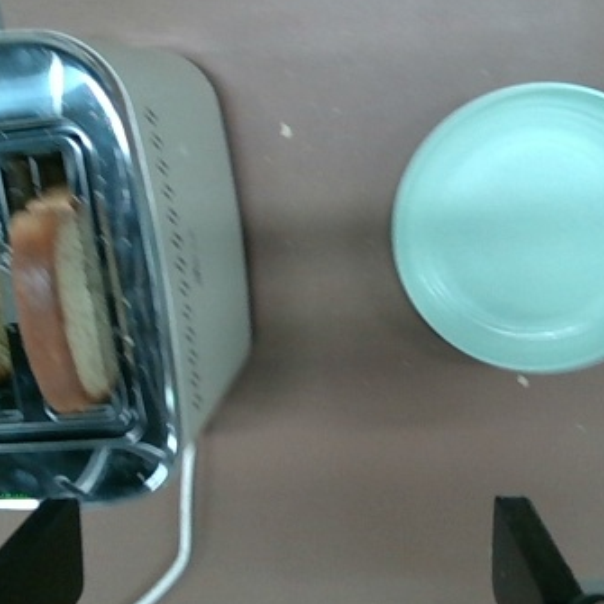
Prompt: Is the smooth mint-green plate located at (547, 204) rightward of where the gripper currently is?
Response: yes

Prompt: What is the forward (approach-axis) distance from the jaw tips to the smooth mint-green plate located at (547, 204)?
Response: approximately 32.9 cm

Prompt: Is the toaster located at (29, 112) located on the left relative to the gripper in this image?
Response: yes

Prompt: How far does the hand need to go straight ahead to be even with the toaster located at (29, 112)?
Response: approximately 17.4 cm

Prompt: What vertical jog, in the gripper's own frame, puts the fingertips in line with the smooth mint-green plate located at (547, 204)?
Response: up 6.4 cm

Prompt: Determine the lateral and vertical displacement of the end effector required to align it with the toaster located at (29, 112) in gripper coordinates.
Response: left 13.3 cm, up 11.1 cm

